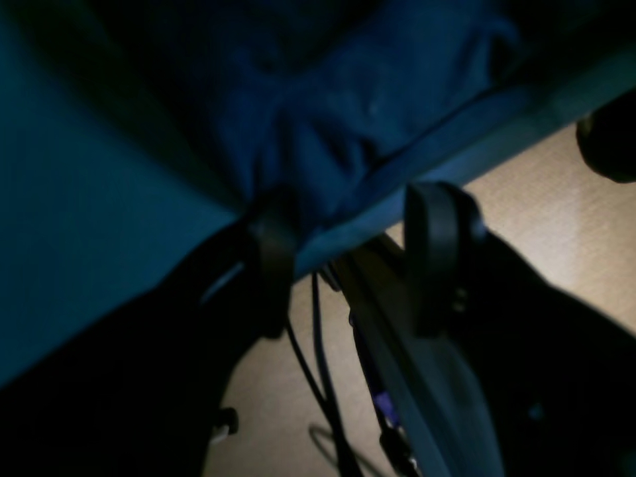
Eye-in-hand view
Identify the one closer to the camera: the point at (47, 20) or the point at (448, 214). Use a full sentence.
Looking at the point at (47, 20) and the point at (448, 214), the camera sits closer to the point at (448, 214).
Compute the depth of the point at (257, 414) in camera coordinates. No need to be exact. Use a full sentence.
The camera is separated from the point at (257, 414) by 110 centimetres.
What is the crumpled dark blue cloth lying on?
The cloth is lying on a flat blue surface.
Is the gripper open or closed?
Open
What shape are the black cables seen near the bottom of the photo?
Long, thin and slightly curved
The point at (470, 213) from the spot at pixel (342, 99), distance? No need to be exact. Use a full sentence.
Measured point to point, the point at (470, 213) and the spot at pixel (342, 99) are 6 centimetres apart.
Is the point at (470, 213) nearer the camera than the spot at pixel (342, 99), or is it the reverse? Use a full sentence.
Between the point at (470, 213) and the spot at pixel (342, 99), the one that comes first in depth is the point at (470, 213).
